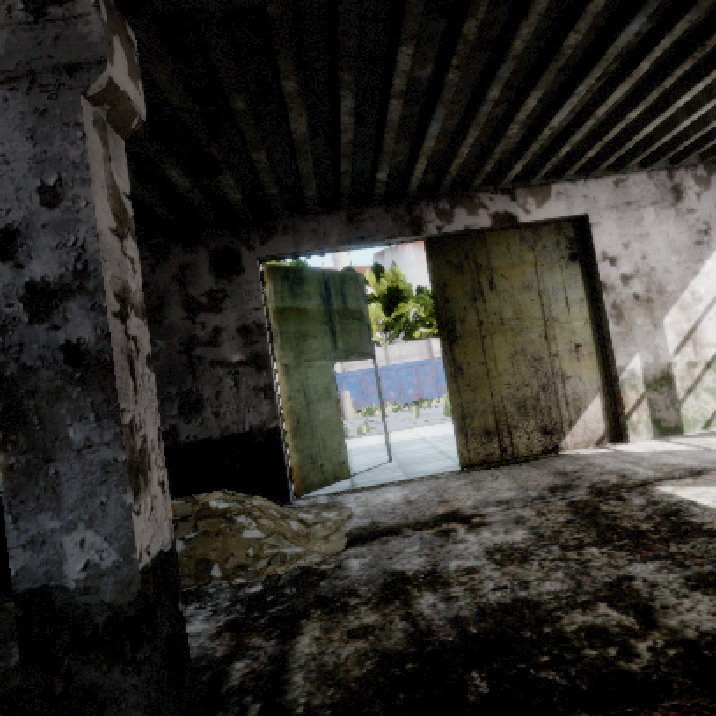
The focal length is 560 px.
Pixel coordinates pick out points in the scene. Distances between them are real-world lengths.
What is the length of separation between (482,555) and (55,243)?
4175 millimetres

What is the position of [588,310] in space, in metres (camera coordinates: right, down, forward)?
(3.98, -0.82, 9.39)

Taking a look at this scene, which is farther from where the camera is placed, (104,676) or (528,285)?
(528,285)

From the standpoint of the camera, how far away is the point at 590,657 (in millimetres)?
3138

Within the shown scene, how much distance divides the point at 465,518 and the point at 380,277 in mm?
33938

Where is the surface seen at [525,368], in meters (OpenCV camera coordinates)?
(2.84, 0.17, 9.32)

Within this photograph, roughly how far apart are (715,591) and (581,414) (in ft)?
19.4

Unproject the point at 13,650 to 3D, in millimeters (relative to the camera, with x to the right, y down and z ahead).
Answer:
(-2782, 2366, 4894)

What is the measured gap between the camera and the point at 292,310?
31.9 ft

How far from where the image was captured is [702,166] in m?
9.25

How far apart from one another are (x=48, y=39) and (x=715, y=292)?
32.6 feet

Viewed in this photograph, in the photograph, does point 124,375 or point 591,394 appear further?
point 591,394

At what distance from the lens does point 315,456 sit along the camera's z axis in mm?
9654

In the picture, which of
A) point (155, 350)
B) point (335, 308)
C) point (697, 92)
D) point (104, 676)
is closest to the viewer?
point (104, 676)

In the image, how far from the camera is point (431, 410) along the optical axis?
24439 millimetres

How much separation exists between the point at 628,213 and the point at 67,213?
898cm

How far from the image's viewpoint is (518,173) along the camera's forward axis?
898cm

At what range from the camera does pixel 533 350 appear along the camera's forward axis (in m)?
9.34

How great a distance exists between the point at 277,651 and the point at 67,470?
82.7 inches

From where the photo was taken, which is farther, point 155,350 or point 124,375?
point 155,350

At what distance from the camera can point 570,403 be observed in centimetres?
931

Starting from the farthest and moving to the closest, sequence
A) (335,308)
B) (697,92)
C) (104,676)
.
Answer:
(335,308) → (697,92) → (104,676)

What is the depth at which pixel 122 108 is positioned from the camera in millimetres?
3060
